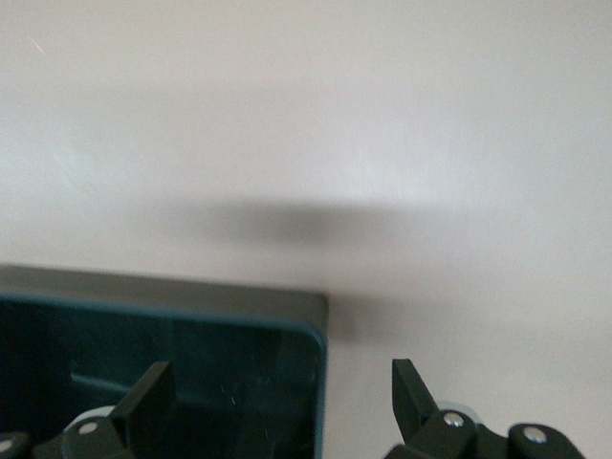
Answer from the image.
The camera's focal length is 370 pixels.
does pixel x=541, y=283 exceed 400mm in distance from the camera no
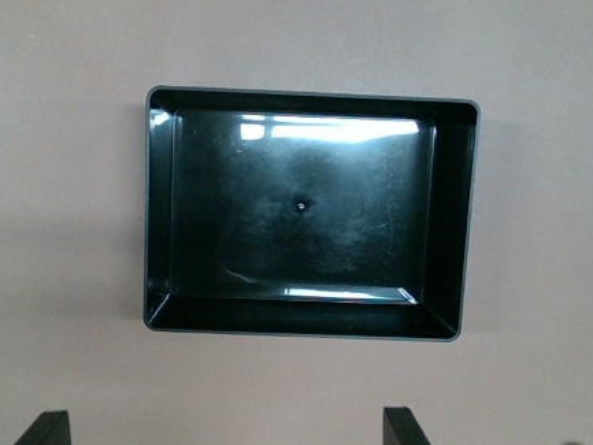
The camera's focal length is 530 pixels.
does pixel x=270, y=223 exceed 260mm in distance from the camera yes
